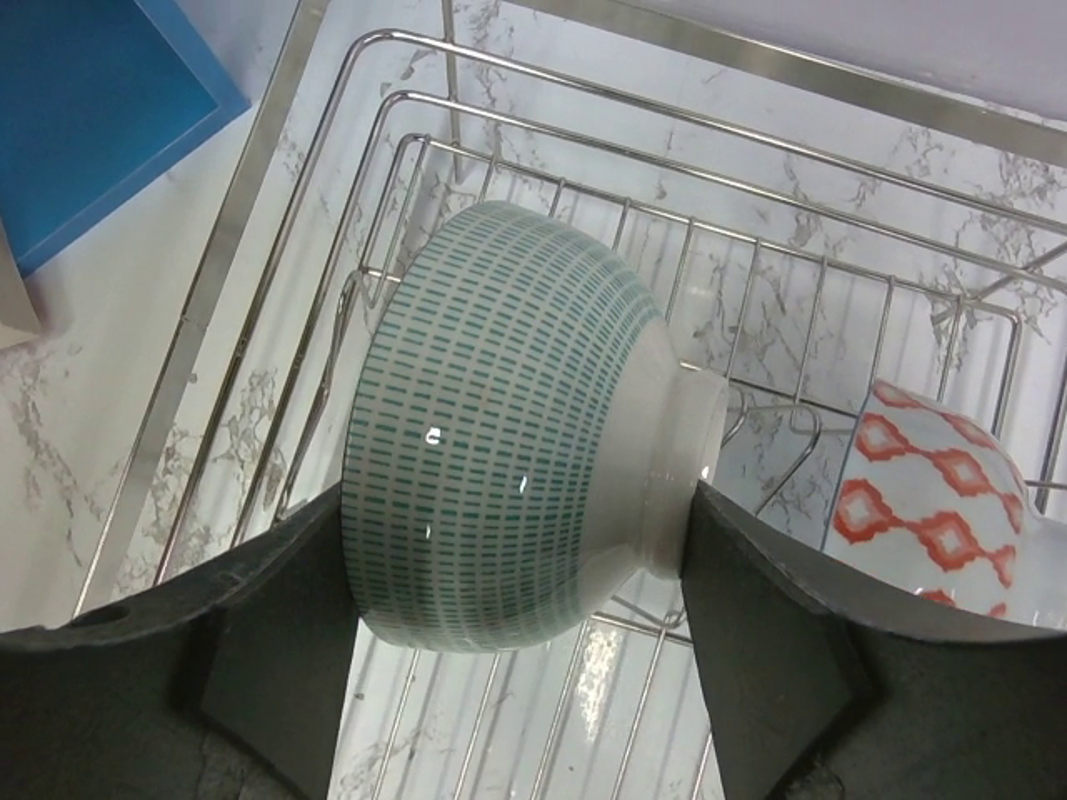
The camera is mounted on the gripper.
Jaw opening for the pale blue-green patterned bowl?

I'd say 6.8 cm.

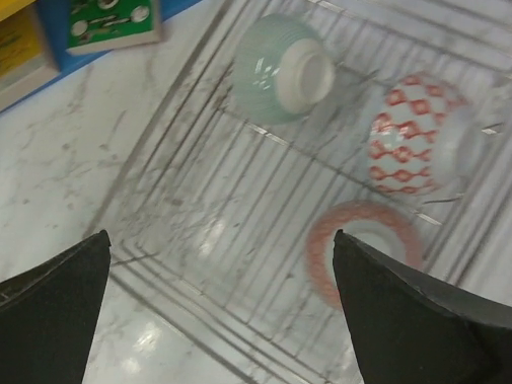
Jaw opening for the pink patterned bowl at (426, 138)?

I'd say 9.7 cm.

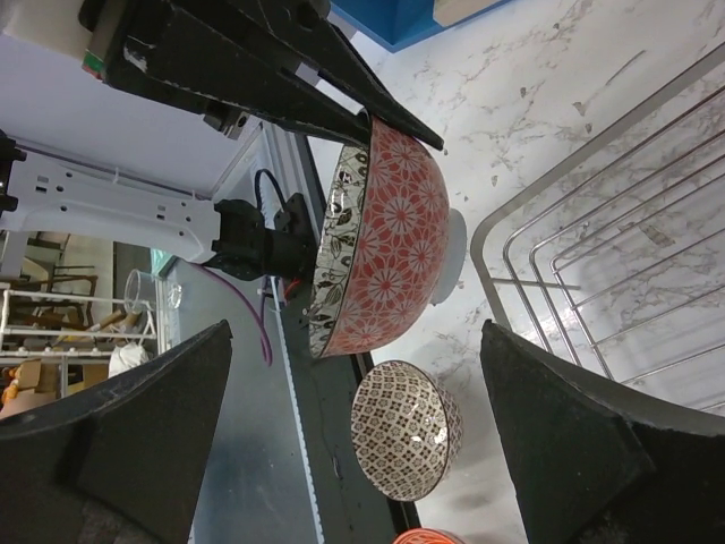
Jaw opening for the pink-red patterned bowl at (383, 243)?

I'd say 5.1 cm.

